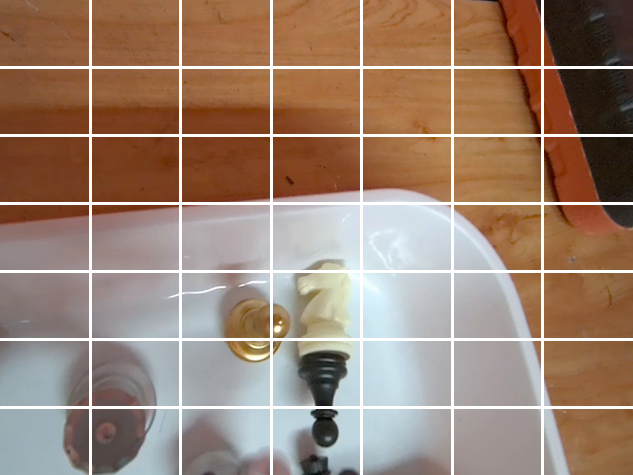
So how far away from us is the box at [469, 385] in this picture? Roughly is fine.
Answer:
181 millimeters
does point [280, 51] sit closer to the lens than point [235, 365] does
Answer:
no
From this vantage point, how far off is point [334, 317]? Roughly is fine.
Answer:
184 millimeters
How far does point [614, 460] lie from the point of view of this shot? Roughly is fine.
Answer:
253 millimeters
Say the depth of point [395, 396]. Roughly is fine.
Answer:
204 millimeters
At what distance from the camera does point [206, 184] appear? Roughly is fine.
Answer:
196 millimeters
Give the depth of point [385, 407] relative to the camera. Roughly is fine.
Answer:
201 millimeters
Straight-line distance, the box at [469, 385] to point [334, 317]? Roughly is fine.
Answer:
61 millimeters
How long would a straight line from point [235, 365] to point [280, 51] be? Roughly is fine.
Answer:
155 millimeters
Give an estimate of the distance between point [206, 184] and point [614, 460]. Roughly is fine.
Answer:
267 millimeters
